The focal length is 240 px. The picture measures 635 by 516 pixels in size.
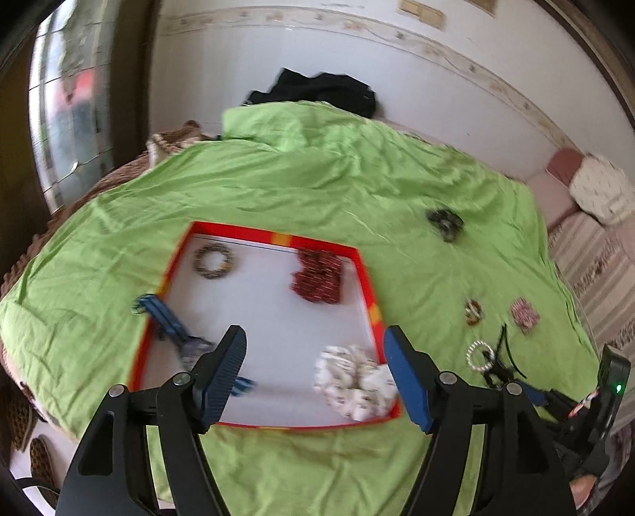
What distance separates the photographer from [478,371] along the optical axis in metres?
0.29

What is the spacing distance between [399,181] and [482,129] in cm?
56.7

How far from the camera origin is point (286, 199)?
0.49 m

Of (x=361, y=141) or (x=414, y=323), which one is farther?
(x=361, y=141)

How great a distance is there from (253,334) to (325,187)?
1.384ft

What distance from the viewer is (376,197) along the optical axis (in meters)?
0.60

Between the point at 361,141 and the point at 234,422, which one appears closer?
the point at 234,422

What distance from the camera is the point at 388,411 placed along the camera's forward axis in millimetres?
209

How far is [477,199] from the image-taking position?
60.0 centimetres

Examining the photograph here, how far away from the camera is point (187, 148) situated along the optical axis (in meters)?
0.49

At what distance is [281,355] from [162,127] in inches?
47.61

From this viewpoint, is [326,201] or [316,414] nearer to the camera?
[316,414]

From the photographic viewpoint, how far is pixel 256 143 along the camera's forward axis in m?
0.59

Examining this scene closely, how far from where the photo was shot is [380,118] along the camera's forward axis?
780 mm

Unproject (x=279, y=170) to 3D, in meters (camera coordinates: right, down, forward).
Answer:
(-0.082, -0.216, 0.522)

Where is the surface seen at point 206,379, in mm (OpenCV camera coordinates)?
(-41, 43, 78)

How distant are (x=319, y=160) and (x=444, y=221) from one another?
1.117ft
